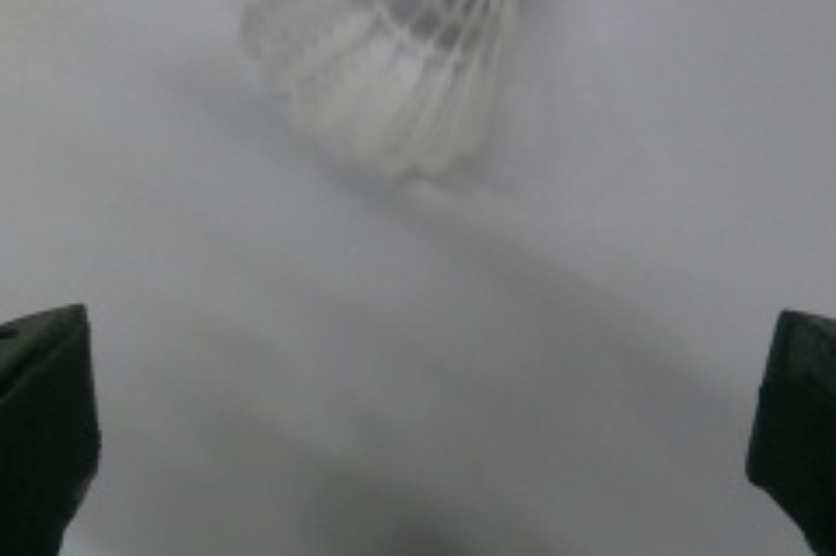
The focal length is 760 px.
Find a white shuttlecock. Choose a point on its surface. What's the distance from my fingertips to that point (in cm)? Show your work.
Where the fingertips would meet: pixel (405, 348), depth: about 11.2 cm
White shuttlecock: pixel (393, 19), depth: about 18.6 cm
Ahead = object depth - fingertip depth = 18.6 - 11.2 = 7.4 cm
Right of the fingertips: about 0.3 cm
Down from the fingertips: about -7.6 cm
Distance = sqrt(ahead^2 + right^2 + down^2) = sqrt(7.4^2 + 0.3^2 + (-7.6)^2) = 10.6 cm
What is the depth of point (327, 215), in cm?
16.9
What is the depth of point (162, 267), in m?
0.17
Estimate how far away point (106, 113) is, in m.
0.18
